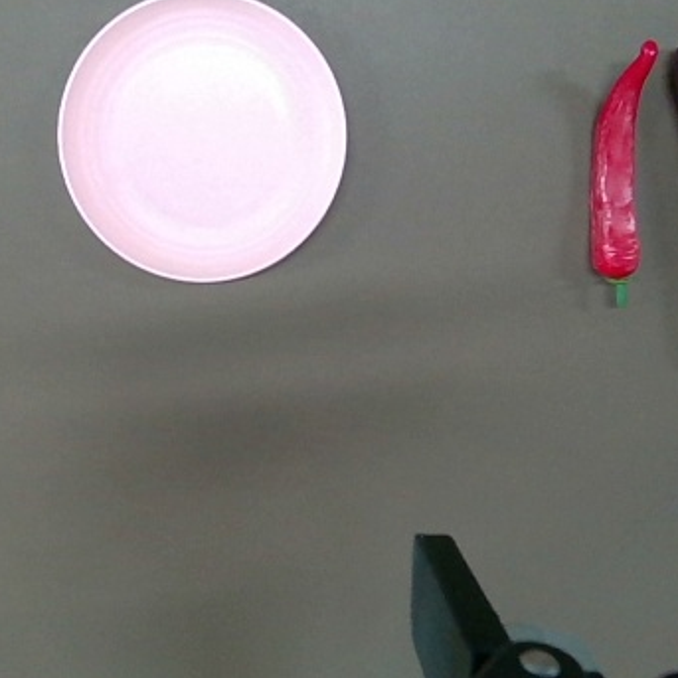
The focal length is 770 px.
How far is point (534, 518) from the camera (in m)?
0.57
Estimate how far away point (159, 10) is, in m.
0.51
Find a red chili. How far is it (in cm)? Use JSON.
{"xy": [615, 238], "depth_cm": 52.1}
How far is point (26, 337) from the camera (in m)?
0.57
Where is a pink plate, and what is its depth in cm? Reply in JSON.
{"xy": [202, 115], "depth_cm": 53.7}
